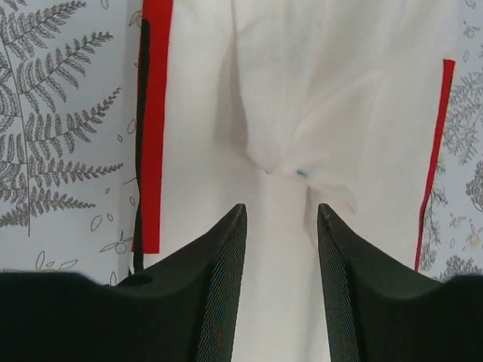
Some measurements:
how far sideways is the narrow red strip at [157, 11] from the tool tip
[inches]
left by 2.5 in
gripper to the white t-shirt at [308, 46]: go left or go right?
right
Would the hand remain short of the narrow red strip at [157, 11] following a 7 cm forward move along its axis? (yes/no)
yes
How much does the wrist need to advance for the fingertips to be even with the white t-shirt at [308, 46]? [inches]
3.9 in
